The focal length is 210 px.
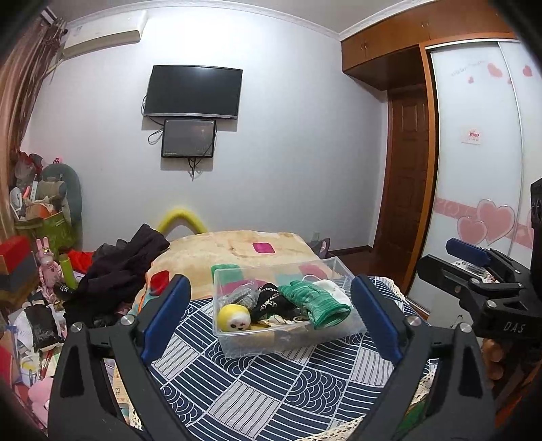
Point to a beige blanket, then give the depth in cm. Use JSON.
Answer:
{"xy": [236, 245], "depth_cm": 89.6}

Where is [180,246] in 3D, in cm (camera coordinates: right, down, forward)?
(-38.1, 11.5, 80.8)

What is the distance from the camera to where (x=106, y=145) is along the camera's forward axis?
115.6 cm

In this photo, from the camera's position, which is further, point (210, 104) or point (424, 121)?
point (424, 121)

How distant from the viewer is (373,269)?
200.7 cm

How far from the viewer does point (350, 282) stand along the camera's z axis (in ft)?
1.196

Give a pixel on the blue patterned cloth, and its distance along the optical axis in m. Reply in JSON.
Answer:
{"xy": [271, 389], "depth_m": 0.218}

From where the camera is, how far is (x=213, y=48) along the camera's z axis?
1.246 m

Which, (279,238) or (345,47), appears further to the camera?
(345,47)

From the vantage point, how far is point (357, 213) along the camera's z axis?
2.235 metres

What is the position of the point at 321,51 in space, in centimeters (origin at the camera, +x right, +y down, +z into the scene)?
(51.4, -171.9, 157.5)

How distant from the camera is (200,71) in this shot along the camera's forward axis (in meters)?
1.227

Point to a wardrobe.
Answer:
[474, 152]

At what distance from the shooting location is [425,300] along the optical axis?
1.118m

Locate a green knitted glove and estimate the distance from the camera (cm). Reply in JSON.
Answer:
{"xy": [314, 301], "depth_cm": 28.2}

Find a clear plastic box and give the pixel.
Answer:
(338,333)

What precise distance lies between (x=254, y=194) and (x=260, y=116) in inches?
26.10

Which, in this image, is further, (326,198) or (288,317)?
(326,198)

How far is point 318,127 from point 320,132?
5.4 cm

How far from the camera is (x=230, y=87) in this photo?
53.30 inches

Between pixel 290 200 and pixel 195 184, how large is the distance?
838 mm

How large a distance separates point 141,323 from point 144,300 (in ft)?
1.986
